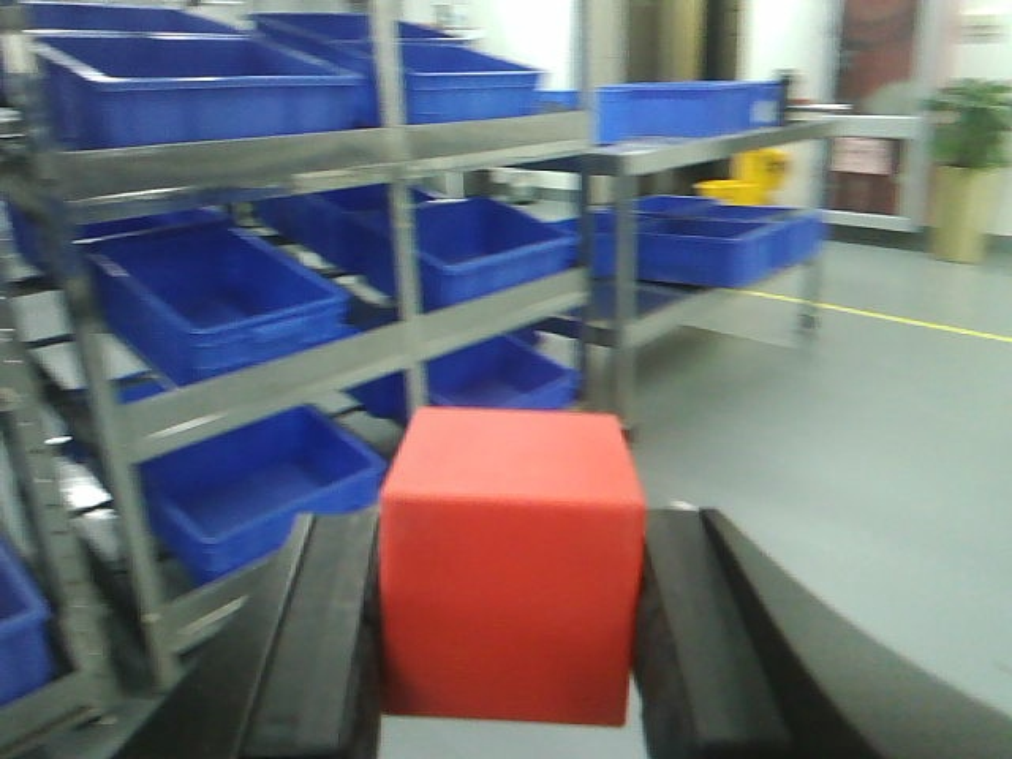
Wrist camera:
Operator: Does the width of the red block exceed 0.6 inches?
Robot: Yes.
